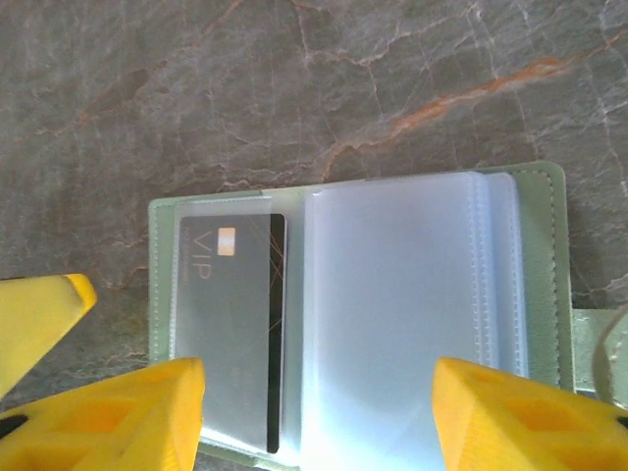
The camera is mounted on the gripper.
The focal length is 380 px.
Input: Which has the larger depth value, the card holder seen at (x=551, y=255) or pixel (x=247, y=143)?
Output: pixel (x=247, y=143)
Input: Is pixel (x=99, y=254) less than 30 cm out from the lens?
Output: yes
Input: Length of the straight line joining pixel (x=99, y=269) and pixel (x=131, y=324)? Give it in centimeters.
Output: about 3.9 cm
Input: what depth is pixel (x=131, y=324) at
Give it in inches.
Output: about 7.3 in
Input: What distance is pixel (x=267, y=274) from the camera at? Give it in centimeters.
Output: about 14.0 cm
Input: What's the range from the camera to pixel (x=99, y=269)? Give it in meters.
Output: about 0.202 m
